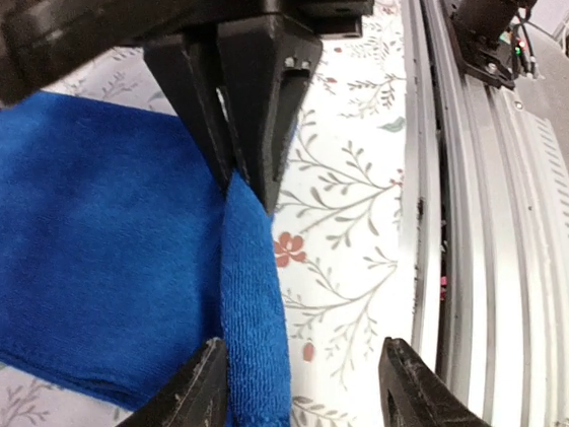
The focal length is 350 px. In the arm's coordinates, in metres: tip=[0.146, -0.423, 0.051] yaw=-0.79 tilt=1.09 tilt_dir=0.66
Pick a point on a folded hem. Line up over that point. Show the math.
Folded hem: pixel (254, 316)
Where the gripper would land: (296, 359)
Error right in the picture ≈ -0.014 m
Error up in the picture ≈ 0.013 m
Picture right, in the arm's axes = (cos(yaw), sin(yaw)) = (cos(-0.79), sin(-0.79)) = (0.704, -0.710)
Picture up, in the arm's axes = (-sin(yaw), cos(yaw)) = (0.710, 0.704)
Move = error right * picture right + error up * picture up = -0.014 * (0.704, -0.710) + 0.013 * (0.710, 0.704) = (-0.001, 0.019) m
Target = tip + move = (0.146, -0.423) + (-0.001, 0.019) = (0.145, -0.404) m
Distance to move = sqrt((-0.001)^2 + 0.019^2) = 0.019 m
Lined up before the move (within 0.02 m)? 0.019 < 0.02, so yes
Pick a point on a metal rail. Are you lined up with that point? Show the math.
Metal rail: pixel (489, 245)
Where the gripper would land: (296, 359)
Error right in the picture ≈ 0.128 m
Error up in the picture ≈ 0.065 m
Picture right, in the arm's axes = (cos(yaw), sin(yaw)) = (cos(-0.79), sin(-0.79)) = (0.704, -0.710)
Picture up, in the arm's axes = (-sin(yaw), cos(yaw)) = (0.710, 0.704)
Move = error right * picture right + error up * picture up = 0.128 * (0.704, -0.710) + 0.065 * (0.710, 0.704) = (0.136, -0.045) m
Target = tip + move = (0.146, -0.423) + (0.136, -0.045) = (0.282, -0.468) m
Distance to move = sqrt(0.136^2 + (-0.045)^2) = 0.143 m
Lined up (within 0.02 m)? 0.143 >= 0.02, so no
